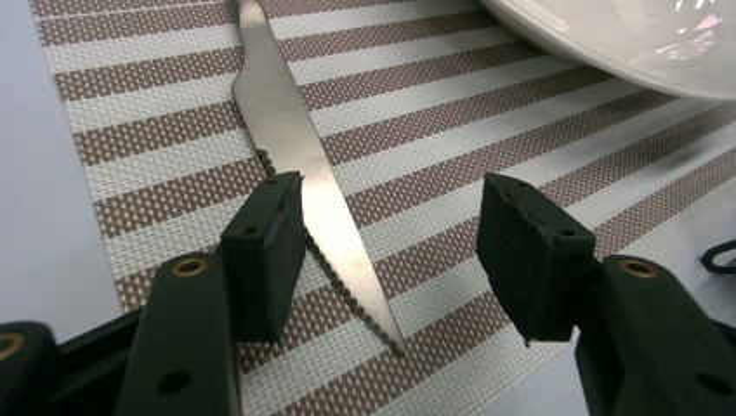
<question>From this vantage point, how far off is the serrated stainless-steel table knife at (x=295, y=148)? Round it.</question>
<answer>12 centimeters.</answer>
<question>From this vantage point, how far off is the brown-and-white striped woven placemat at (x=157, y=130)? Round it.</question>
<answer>11 centimeters.</answer>
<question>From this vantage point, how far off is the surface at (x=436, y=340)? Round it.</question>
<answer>11 centimeters.</answer>
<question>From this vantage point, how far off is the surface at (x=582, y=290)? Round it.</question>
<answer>7 centimeters.</answer>
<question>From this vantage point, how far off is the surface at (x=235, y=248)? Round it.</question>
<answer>7 centimeters.</answer>
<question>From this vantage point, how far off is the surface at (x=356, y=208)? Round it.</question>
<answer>12 centimeters.</answer>
